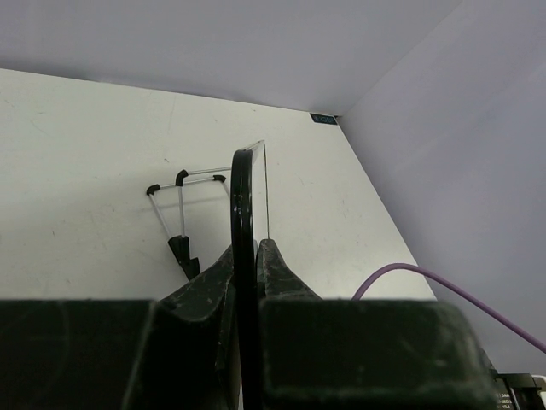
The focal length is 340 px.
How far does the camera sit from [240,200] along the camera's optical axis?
0.306 ft

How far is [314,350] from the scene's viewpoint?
0.031 m

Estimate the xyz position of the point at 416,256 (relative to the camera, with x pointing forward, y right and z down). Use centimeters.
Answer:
(91.5, 41.2, 13.3)

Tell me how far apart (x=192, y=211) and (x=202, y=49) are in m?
0.315

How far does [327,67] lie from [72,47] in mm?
549

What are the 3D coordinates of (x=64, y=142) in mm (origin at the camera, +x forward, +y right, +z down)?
(505, -308, -100)

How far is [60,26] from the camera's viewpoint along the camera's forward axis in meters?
0.495

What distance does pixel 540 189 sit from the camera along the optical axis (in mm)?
698

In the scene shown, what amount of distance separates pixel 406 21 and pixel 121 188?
0.731 meters

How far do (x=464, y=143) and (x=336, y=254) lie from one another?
42.2cm

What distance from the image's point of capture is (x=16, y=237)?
0.409 metres

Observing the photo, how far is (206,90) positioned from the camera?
29.02 inches

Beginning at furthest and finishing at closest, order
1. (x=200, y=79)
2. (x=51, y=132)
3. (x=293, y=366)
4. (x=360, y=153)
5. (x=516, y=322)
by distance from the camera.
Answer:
(x=360, y=153), (x=516, y=322), (x=200, y=79), (x=51, y=132), (x=293, y=366)

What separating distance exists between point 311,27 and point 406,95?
35.9 centimetres

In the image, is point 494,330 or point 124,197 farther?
point 494,330

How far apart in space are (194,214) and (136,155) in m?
0.139

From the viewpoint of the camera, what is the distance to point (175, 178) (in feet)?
1.914

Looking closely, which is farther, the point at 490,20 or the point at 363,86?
the point at 363,86

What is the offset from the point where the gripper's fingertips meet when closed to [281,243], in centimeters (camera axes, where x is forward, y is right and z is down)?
(49.8, 3.5, 5.0)

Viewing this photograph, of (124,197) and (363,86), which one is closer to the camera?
(124,197)

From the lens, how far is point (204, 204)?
23.26 inches

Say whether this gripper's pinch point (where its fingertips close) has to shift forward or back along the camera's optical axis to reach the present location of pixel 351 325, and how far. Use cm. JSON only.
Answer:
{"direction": "back", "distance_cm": 11.7}

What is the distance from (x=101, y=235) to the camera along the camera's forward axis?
18.36 inches

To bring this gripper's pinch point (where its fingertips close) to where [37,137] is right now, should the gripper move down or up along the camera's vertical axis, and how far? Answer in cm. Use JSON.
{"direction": "up", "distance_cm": 11.9}

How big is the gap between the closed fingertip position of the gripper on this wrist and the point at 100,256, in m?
0.377

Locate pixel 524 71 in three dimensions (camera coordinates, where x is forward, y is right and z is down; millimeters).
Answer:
(700, 544, -288)

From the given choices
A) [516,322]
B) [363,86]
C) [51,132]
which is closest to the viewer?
[51,132]
